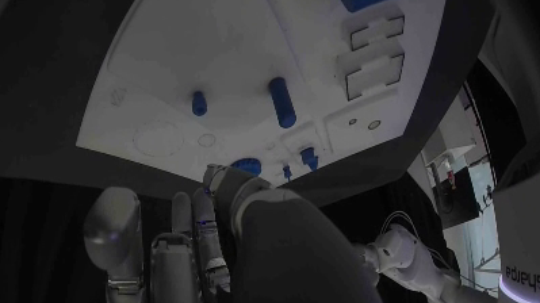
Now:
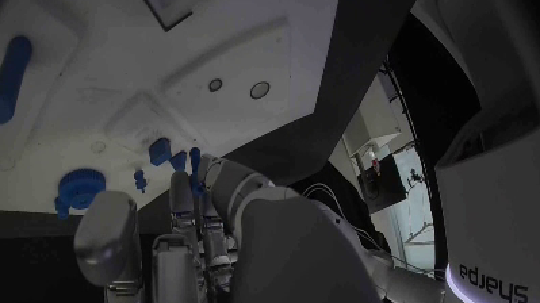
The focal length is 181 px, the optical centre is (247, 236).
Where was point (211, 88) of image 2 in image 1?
[350, 123]
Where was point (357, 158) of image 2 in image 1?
[433, 169]
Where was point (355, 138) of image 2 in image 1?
[432, 150]
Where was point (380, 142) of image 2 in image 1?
[456, 153]
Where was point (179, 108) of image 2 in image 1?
[328, 132]
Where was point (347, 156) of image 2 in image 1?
[423, 165]
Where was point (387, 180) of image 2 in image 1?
[462, 195]
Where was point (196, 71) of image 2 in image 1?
[346, 114]
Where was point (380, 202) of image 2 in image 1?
[454, 217]
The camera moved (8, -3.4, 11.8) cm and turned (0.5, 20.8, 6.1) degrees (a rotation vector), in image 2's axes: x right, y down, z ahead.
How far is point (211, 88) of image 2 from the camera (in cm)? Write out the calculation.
Match in image 1: (350, 123)
Lens distortion: too large to triangulate
Depth by eye ≈ 14.3 cm
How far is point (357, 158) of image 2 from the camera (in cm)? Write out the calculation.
Match in image 1: (433, 169)
Lens distortion: too large to triangulate
Depth by eye ≈ 141.6 cm
